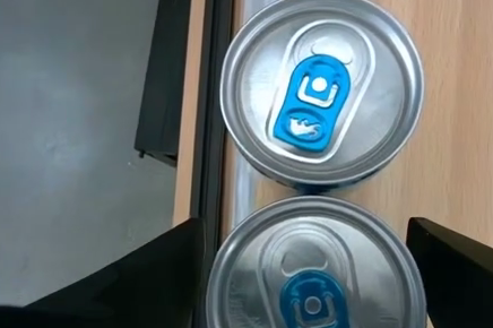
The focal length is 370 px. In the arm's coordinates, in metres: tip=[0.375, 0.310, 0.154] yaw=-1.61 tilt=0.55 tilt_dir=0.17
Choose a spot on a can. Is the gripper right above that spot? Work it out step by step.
Can: pixel (317, 304)
Spot straight below the gripper: (302, 233)
Gap right in the image ≈ 0.005 m
Gap up in the image ≈ -0.017 m
Image right, in the arm's axes = (cos(yaw), sin(yaw)) = (cos(-1.61), sin(-1.61)) = (-0.039, -0.999)
Image up, in the arm's axes = (-sin(yaw), cos(yaw)) = (0.999, -0.039)
Move = gap right * image right + gap up * image up = 0.005 * (-0.039, -0.999) + (-0.017) * (0.999, -0.039) = (-0.017, -0.004) m
New position = tip + move = (0.375, 0.310) + (-0.017, -0.004) = (0.358, 0.306) m
Length of the move = sqrt((-0.017)^2 + (-0.004)^2) = 0.017 m
Lined up (within 0.02 m)? 0.017 < 0.02, so yes
